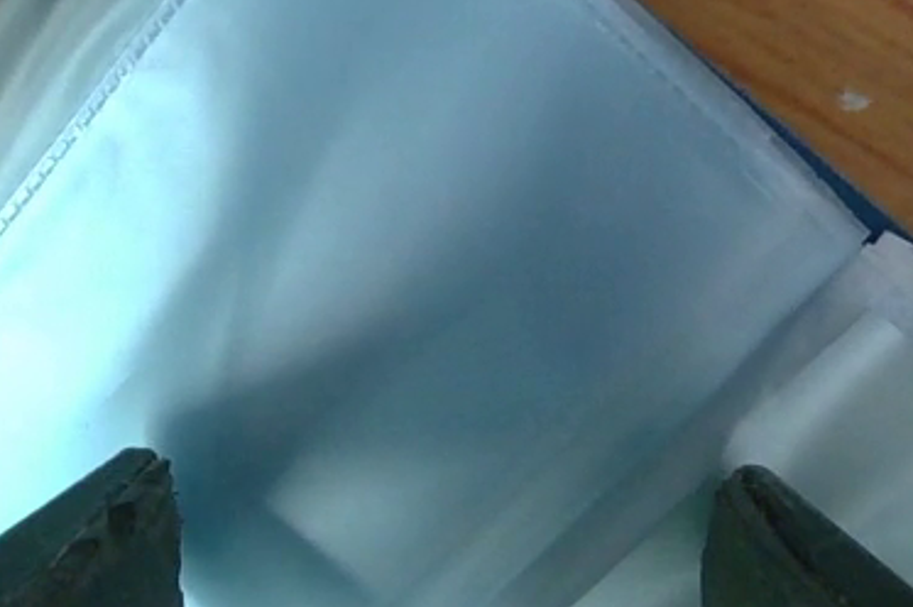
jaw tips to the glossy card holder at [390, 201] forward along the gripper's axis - 1.2 centimetres
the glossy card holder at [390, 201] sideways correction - Left: 0.6 centimetres
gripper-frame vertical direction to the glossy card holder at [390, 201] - Up
